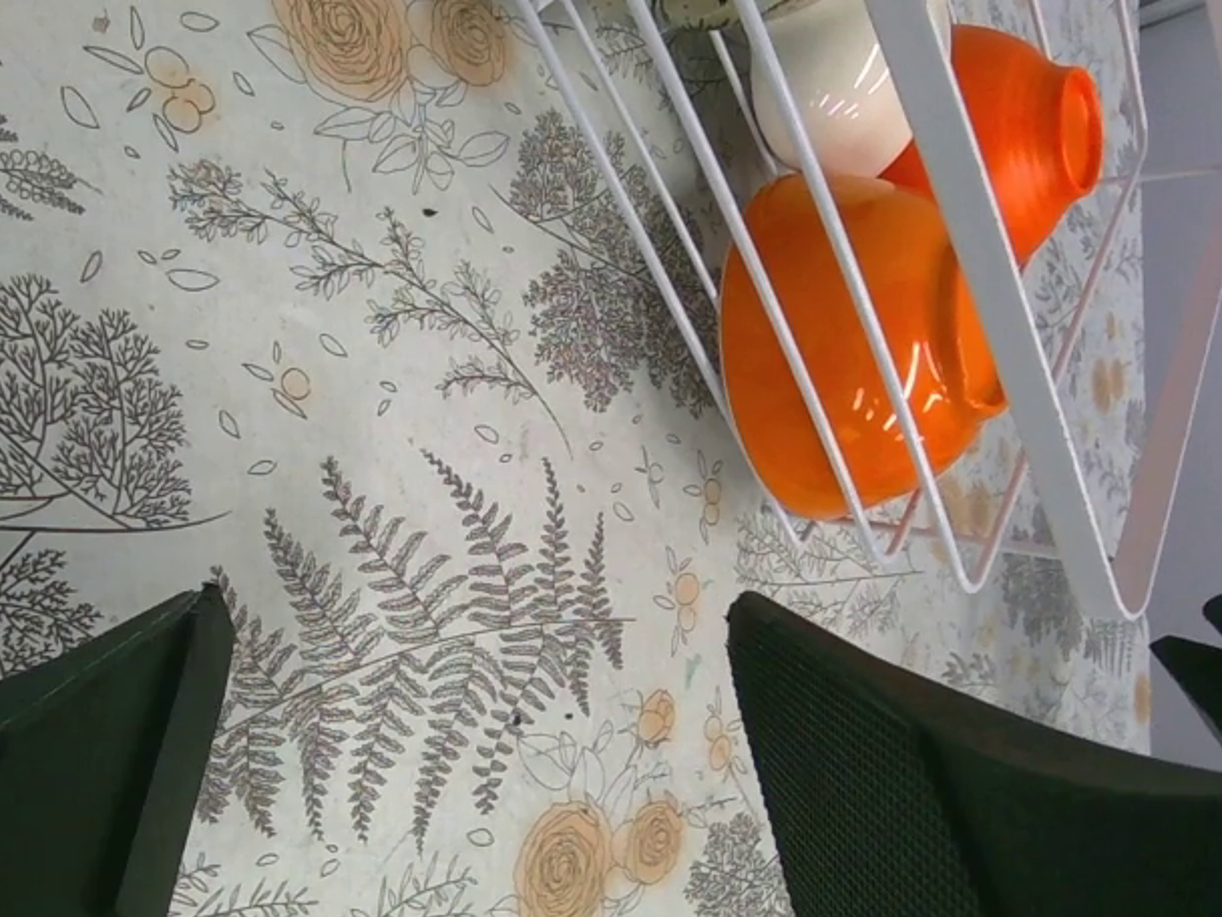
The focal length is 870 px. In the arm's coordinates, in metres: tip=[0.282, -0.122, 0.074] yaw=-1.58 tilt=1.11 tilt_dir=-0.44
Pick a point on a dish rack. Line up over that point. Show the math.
Dish rack: pixel (1110, 582)
Spot straight below the gripper: (290, 589)
Offset right in the image ≈ 0.164 m
Offset up in the image ≈ 0.002 m
Image right, in the arm's axes = (cos(yaw), sin(yaw)) = (cos(-1.58), sin(-1.58)) = (-0.009, -1.000)
Image up, in the arm's axes = (-sin(yaw), cos(yaw)) = (1.000, -0.009)
Move = offset right * image right + offset up * image up = 0.164 * (-0.009, -1.000) + 0.002 * (1.000, -0.009) = (0.001, -0.164) m
Target = tip + move = (0.282, -0.122) + (0.001, -0.164) = (0.283, -0.286) m
Distance to move = sqrt(0.001^2 + (-0.164)^2) = 0.164 m
Lined up before the move (within 0.02 m)? 0.164 >= 0.02, so no
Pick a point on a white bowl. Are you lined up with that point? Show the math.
White bowl: pixel (839, 85)
Spot straight below the gripper: (290, 589)
Offset right in the image ≈ 0.157 m
Offset up in the image ≈ 0.155 m
Image right, in the arm's axes = (cos(yaw), sin(yaw)) = (cos(-1.58), sin(-1.58)) = (-0.009, -1.000)
Image up, in the arm's axes = (-sin(yaw), cos(yaw)) = (1.000, -0.009)
Move = offset right * image right + offset up * image up = 0.157 * (-0.009, -1.000) + 0.155 * (1.000, -0.009) = (0.154, -0.158) m
Target = tip + move = (0.282, -0.122) + (0.154, -0.158) = (0.436, -0.280) m
Distance to move = sqrt(0.154^2 + (-0.158)^2) = 0.221 m
Lined up (within 0.02 m)? 0.221 >= 0.02, so no
